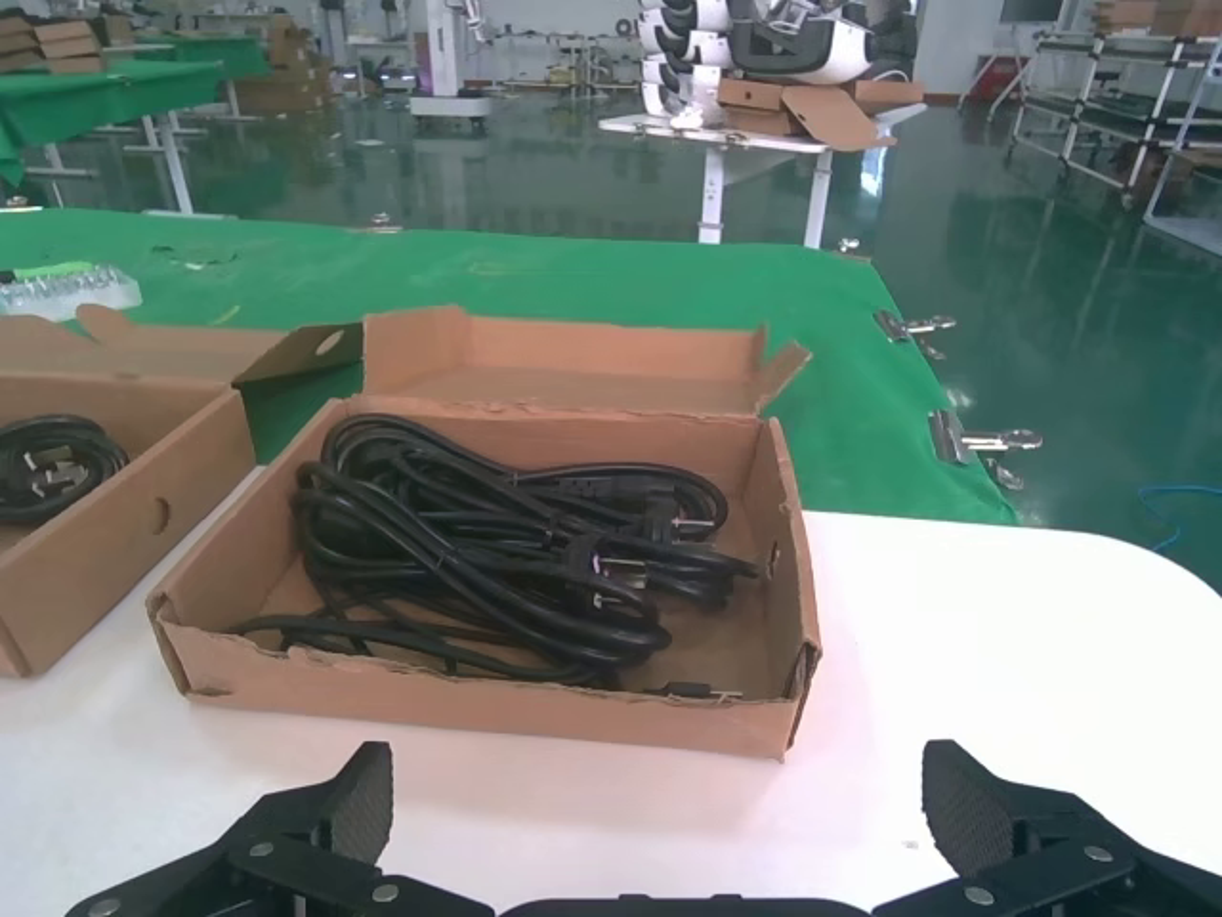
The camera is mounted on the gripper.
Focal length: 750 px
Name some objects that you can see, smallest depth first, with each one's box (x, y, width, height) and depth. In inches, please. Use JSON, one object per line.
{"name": "brown cardboard box", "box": [149, 306, 672, 452], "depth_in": 12.1}
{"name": "white table", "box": [0, 514, 1222, 403], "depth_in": 12.4}
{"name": "black power cable", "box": [231, 415, 525, 273], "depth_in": 13.0}
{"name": "black power cable", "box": [0, 415, 128, 110], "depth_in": 15.4}
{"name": "brown cardboard box", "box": [0, 306, 361, 370], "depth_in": 17.0}
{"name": "metal clamp", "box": [930, 409, 114, 82], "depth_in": 19.1}
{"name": "green tablecloth", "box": [0, 210, 1016, 313], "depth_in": 20.4}
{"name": "metal clamp", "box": [874, 311, 83, 50], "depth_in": 25.6}
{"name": "brown cardboard box", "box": [718, 78, 206, 73], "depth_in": 63.3}
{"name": "white table", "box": [600, 105, 326, 143], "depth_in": 64.1}
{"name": "green tablecloth", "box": [0, 59, 221, 124], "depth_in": 90.7}
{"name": "brown cardboard box", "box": [48, 57, 59, 18], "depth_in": 103.0}
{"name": "brown cardboard box", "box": [34, 21, 61, 23], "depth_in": 103.0}
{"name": "brown cardboard box", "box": [40, 36, 61, 23], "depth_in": 105.1}
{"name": "metal shelf rack", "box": [1006, 32, 216, 176], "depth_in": 152.6}

